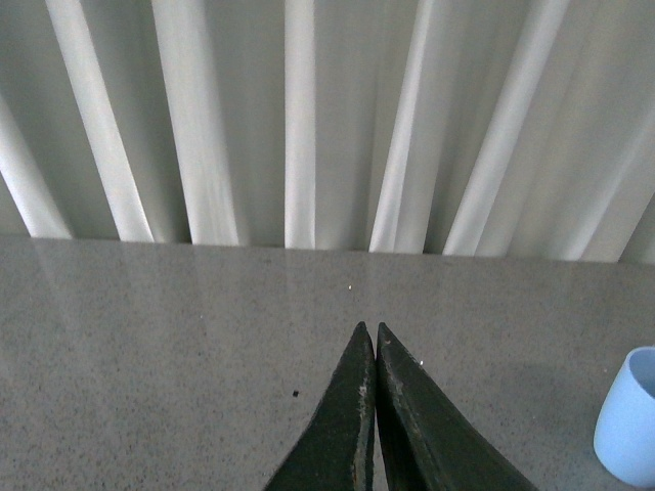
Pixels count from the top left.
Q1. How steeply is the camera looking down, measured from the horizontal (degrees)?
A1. 31 degrees.

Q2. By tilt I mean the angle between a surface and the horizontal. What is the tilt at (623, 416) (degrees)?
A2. 86 degrees.

